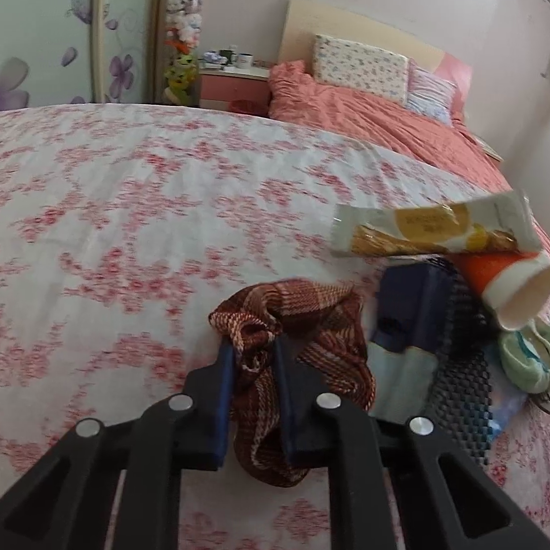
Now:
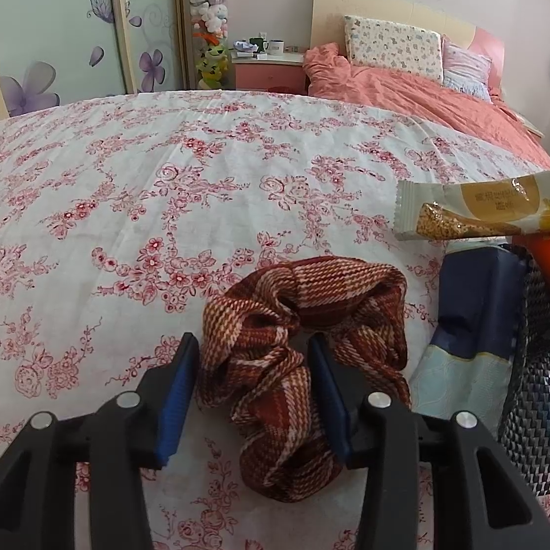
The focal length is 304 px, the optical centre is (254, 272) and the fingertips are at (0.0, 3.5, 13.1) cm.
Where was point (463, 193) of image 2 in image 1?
[396, 216]
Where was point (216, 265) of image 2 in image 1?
[169, 273]
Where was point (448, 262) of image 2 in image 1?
[388, 275]
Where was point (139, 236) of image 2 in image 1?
[102, 244]
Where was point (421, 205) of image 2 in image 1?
[355, 227]
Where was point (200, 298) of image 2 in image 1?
[154, 302]
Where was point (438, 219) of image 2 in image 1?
[370, 240]
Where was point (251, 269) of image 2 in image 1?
[198, 278]
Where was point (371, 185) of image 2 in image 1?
[313, 207]
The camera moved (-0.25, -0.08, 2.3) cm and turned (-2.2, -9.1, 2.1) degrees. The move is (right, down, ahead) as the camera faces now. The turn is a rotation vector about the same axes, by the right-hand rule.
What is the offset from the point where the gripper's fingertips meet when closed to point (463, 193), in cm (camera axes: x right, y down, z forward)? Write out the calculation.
Match in image 1: (396, 216)
Lens distortion: too large to triangulate
Depth by eye ≈ 14.6 cm
Right of the camera ≈ 12.5 cm
Down from the camera ≈ -4.7 cm
From the fingertips = (right, down, depth) − fingertips = (12.5, -4.7, 14.6) − (0.0, 3.5, 13.1) = (12.5, -8.2, 1.5) cm
If I closed now, would that point be between the fingertips? no
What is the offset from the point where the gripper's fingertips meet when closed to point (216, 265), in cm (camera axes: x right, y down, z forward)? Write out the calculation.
Match in image 1: (169, 273)
Lens distortion: small
Without the rotation = (169, 273) rotated by (2.2, 9.1, -2.1) degrees = (219, 264)
Disparity in x = 219 − 216 = 3 px, too small to triangulate
Depth by eye ≈ 15.6 cm
Right of the camera = (x − centre x) × depth / focal length = (216 − 254) × 15.6 / 304 = -1.9 cm
Down from the camera = (y − centre y) × depth / focal length = (265 − 272) × 15.6 / 304 = -0.4 cm
From the fingertips = (right, down, depth) − fingertips = (-1.9, -0.4, 15.6) − (0.0, 3.5, 13.1) = (-1.9, -3.9, 2.5) cm
If I closed now, would that point be between the fingertips? no
